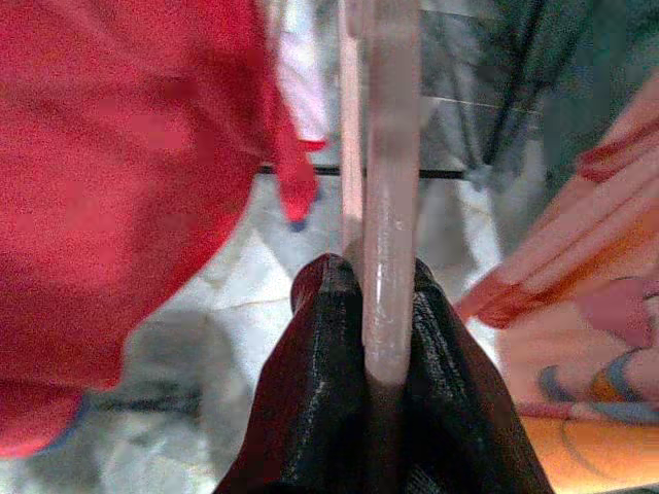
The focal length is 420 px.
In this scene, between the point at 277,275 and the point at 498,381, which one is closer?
the point at 498,381

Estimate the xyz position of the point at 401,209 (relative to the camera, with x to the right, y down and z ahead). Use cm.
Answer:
(1.0, -0.5, 5.9)

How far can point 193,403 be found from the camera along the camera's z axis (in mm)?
704

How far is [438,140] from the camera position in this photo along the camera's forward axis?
37.33 inches

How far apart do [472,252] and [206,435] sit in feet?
1.93

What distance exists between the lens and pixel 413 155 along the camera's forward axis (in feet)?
0.20

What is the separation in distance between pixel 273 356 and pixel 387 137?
0.04 m

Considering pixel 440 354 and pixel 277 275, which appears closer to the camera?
pixel 440 354

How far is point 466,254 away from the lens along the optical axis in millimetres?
830

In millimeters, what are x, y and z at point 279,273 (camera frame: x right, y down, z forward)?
(-97, 60, 808)

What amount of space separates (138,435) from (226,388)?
0.15 m

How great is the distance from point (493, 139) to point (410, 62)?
79.4 centimetres

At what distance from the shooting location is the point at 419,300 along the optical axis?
6.9 centimetres

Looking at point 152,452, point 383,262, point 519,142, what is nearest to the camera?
point 383,262

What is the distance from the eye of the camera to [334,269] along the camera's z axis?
0.265ft

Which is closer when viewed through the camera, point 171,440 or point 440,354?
point 440,354

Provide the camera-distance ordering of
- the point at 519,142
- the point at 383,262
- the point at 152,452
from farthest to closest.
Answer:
the point at 519,142 > the point at 152,452 > the point at 383,262

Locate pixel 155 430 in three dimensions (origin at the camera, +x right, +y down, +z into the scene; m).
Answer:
(-0.287, 0.312, 0.686)

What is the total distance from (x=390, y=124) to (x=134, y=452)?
0.78 meters

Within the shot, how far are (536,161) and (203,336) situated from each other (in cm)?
78.1

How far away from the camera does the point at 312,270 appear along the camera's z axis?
0.278 feet

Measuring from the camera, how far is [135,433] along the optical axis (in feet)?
2.24

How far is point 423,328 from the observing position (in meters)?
0.07
